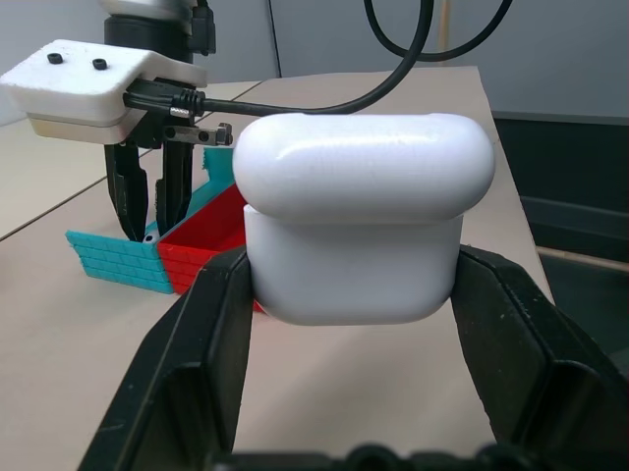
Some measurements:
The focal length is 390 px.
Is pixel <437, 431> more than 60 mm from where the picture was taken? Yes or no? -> yes
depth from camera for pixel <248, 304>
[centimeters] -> I'd estimate 9.0 cm.
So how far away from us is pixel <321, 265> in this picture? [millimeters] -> 85 mm.
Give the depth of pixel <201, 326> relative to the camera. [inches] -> Estimated at 2.6 in.
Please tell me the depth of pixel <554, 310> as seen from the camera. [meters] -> The camera is 0.066 m from pixel <554, 310>.
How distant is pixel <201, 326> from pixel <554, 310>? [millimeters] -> It comes to 61 mm.
